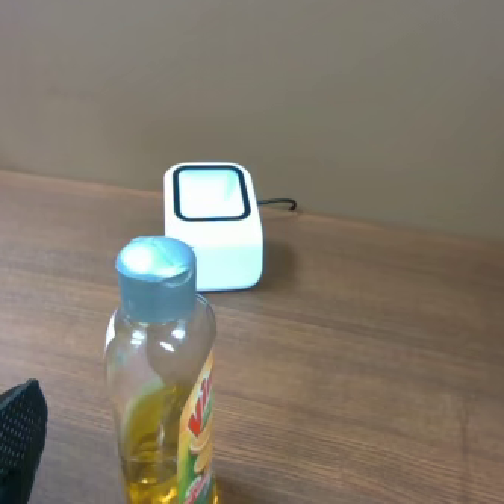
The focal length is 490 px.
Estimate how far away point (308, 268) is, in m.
0.516
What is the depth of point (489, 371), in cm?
38.7
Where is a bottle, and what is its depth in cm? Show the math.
Position in the image: (161, 345)
Endpoints: (106, 370), (211, 369)
Size in pixels = sqrt((211 - 106)^2 + (370 - 369)^2) = 105 px
True size: about 4.3 cm
Depth = focal length * true size / size in pixels = 490 * 4.3 / 105 = 20.1 cm
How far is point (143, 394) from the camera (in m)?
0.198
